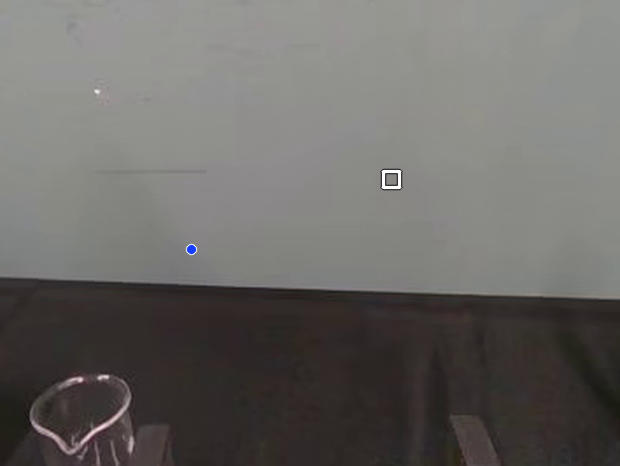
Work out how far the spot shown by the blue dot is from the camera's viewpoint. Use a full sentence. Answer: The camera is separated from the spot shown by the blue dot by 75.8 centimetres.
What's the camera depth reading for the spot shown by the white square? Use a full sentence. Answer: Along the camera's viewing axis, the spot shown by the white square is 70.0 centimetres out.
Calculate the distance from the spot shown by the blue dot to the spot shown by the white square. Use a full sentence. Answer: The real-world distance between the spot shown by the blue dot and the spot shown by the white square is approximately 23.2 centimetres.
